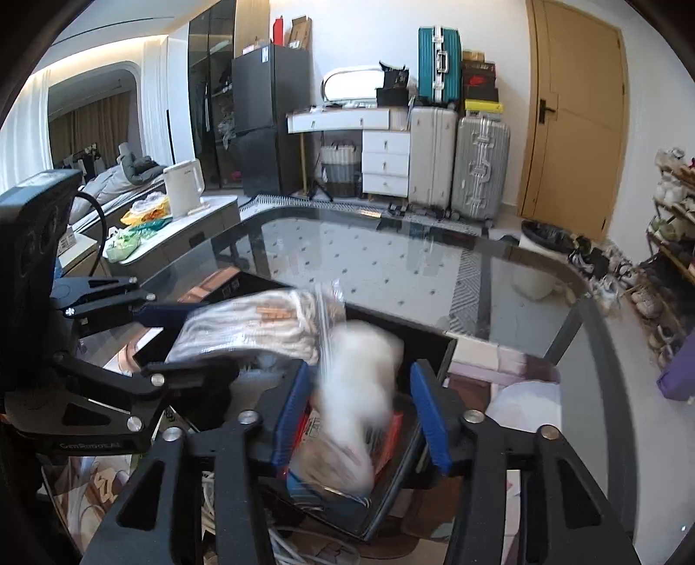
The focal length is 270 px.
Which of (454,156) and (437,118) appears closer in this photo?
(437,118)

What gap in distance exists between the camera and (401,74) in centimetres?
127.2

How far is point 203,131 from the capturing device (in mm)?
2036

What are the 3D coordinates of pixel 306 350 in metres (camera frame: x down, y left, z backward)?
(0.025, 0.027, -0.131)

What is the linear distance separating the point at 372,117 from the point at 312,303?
1841 mm

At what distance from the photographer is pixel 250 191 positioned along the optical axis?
2.235 meters

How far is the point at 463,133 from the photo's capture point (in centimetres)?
134.2

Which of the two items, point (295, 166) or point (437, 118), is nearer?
point (437, 118)

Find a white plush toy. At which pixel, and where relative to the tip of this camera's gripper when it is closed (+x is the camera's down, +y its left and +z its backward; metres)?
(356, 391), offset (0.005, 0.003, 0.013)

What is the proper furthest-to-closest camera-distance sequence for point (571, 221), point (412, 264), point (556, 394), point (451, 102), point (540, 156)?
point (571, 221) → point (540, 156) → point (451, 102) → point (412, 264) → point (556, 394)

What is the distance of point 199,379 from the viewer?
0.371 ft

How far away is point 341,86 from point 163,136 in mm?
2298

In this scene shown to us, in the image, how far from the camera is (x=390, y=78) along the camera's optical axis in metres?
1.315

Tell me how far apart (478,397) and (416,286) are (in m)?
0.180

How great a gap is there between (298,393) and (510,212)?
236.0cm

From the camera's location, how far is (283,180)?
80.85 inches

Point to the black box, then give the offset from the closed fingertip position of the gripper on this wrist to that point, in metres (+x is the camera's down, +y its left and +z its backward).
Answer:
[435, 348], offset (-0.008, -0.043, -0.024)

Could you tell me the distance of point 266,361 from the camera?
126mm

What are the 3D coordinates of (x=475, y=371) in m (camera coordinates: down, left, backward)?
(0.062, -0.102, -0.216)
